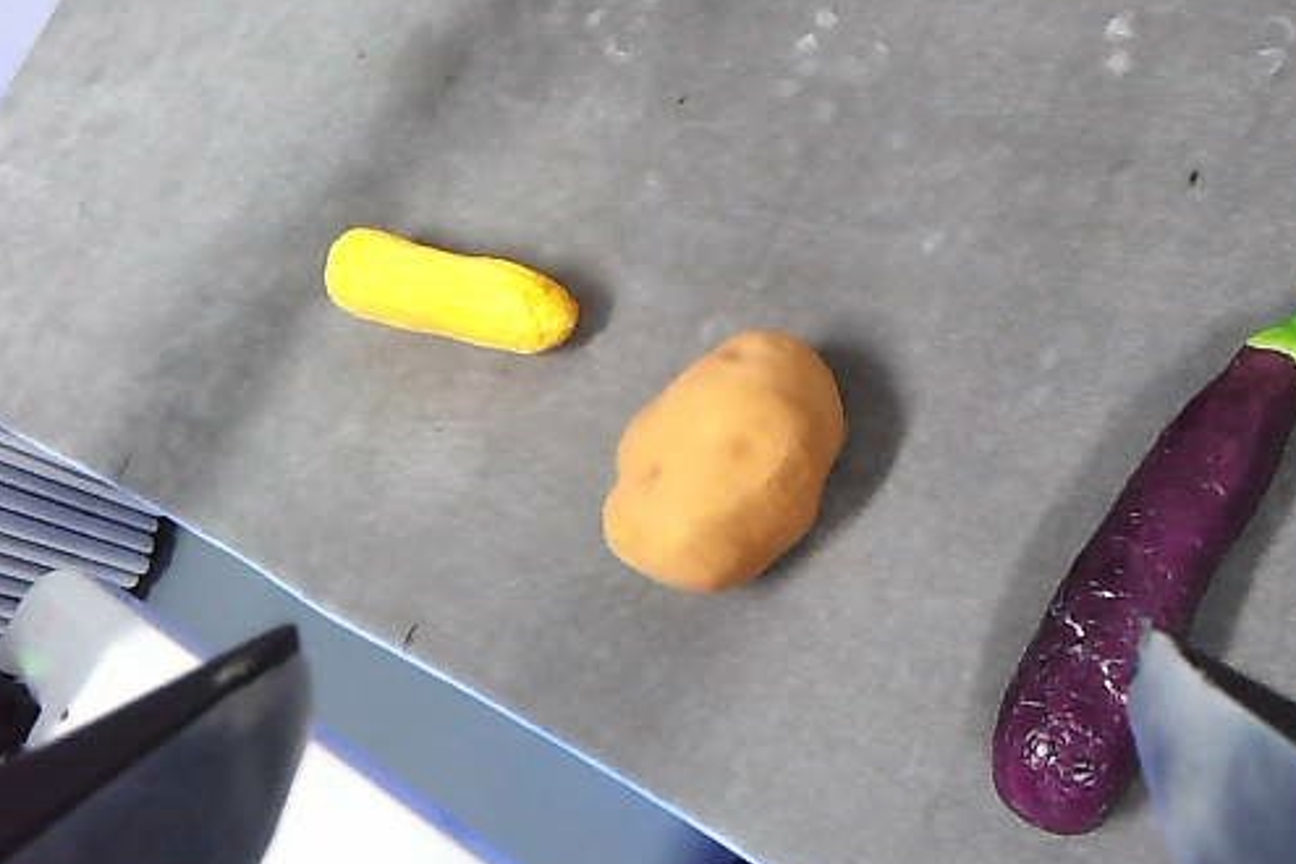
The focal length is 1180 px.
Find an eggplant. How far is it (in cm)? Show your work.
Pixel: (1061, 757)
Edges: (1026, 821), (1267, 327)
Apparent size = √((1267 − 1026)² + (821 − 327)²) = 550 px
Real size ≈ 15.2 cm
Depth = focal length × real size ÷ apparent size = 1180 × 15.2 ÷ 550 = 32.6 cm
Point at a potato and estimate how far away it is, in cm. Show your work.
Pixel: (723, 464)
Edges: (627, 561), (830, 372)
Apparent size = √((830 − 627)² + (561 − 372)²) = 277 px
Real size ≈ 9.0 cm
Depth = focal length × real size ÷ apparent size = 1180 × 9.0 ÷ 277 = 38.3 cm
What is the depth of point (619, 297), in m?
0.482
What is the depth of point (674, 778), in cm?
39.4
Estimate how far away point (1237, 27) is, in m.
0.394
